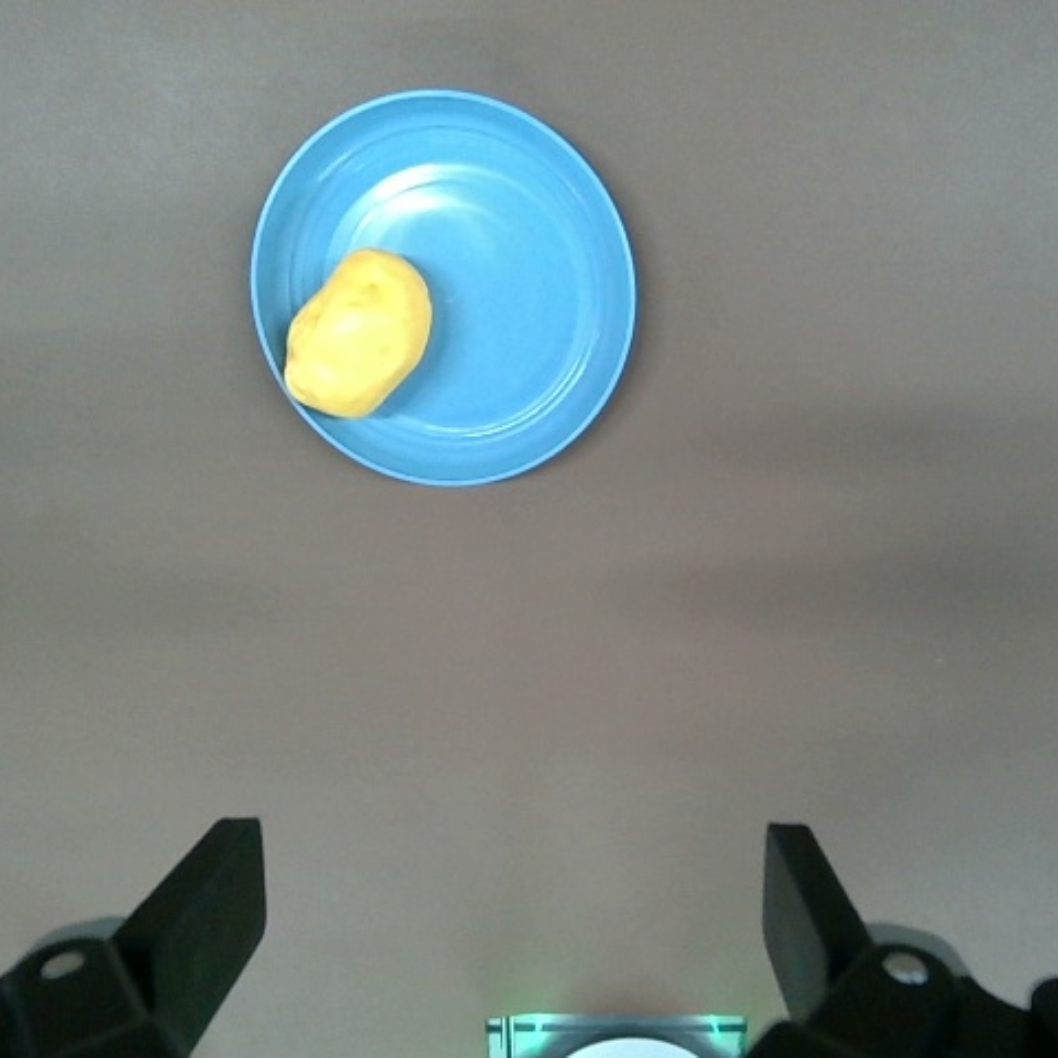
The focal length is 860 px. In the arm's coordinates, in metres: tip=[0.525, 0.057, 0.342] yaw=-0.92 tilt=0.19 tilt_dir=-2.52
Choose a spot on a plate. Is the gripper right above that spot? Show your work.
Plate: pixel (452, 181)
Where the gripper would land: (555, 454)
Error right in the image ≈ -0.051 m
Error up in the image ≈ 0.147 m
Image right, in the arm's axes = (cos(yaw), sin(yaw)) = (cos(-0.92), sin(-0.92)) = (0.606, -0.796)
Image up, in the arm's axes = (-sin(yaw), cos(yaw)) = (0.796, 0.606)
Move = error right * image right + error up * image up = -0.051 * (0.606, -0.796) + 0.147 * (0.796, 0.606) = (0.086, 0.130) m
Goal = tip + move = (0.525, 0.057) + (0.086, 0.130) = (0.611, 0.187) m
Distance to move = sqrt(0.086^2 + 0.130^2) = 0.156 m
Lined up (within 0.02 m)? 0.156 >= 0.02, so no
